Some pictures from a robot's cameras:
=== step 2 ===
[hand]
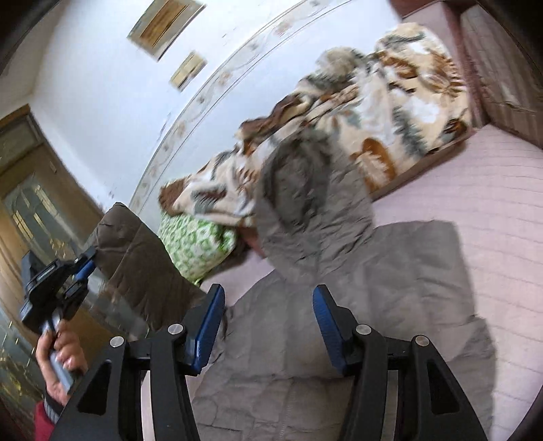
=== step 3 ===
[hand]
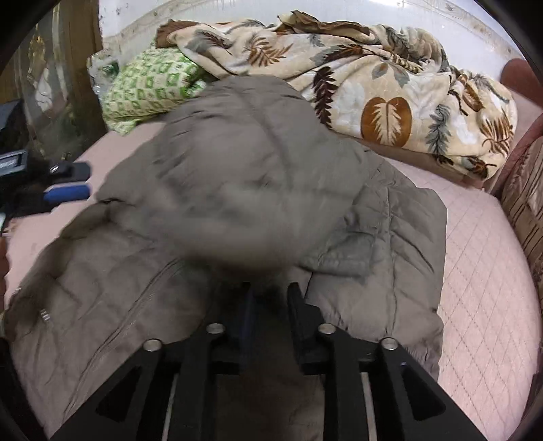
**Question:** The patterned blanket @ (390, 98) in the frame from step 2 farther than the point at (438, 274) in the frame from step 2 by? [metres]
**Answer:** approximately 0.151 m

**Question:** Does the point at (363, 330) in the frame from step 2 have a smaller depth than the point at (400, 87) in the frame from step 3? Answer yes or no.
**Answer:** yes

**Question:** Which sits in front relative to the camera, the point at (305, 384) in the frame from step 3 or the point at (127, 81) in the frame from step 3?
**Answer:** the point at (305, 384) in the frame from step 3

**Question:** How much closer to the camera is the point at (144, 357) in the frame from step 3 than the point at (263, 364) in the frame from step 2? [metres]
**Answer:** 0.251 m

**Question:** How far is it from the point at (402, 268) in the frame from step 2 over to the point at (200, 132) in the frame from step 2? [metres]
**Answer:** approximately 0.850 m

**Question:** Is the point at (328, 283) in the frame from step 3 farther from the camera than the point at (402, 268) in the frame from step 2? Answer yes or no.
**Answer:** no

